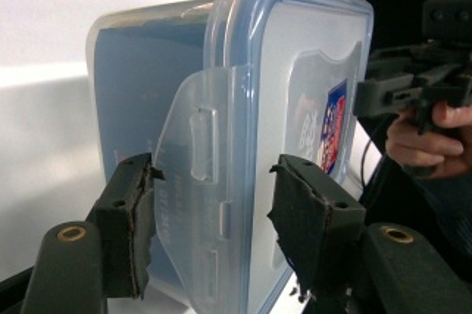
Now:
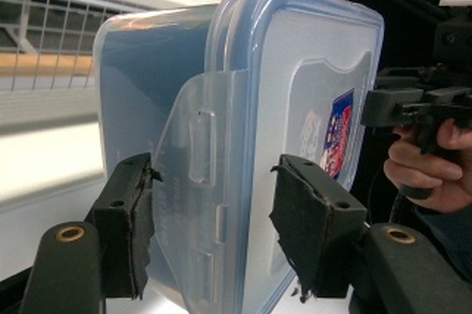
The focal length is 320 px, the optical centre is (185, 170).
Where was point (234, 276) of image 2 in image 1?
moved
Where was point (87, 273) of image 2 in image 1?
on the gripper
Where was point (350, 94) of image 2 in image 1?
moved
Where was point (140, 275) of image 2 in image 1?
on the gripper
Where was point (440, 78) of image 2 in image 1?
moved
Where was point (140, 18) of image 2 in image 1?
moved
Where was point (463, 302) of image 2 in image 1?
on the gripper
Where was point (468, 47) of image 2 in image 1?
moved
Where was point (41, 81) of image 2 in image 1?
out of view
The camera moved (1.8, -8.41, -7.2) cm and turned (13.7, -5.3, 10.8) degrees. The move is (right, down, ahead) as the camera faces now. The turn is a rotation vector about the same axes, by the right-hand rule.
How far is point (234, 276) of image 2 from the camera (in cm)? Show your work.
Same point in image 1: it moved, so can't triangulate
Depth by eye ≈ 10.5 cm
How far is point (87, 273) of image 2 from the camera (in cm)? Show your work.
Same point in image 1: it moves with the camera, so can't triangulate
Depth by eye ≈ 5.9 cm
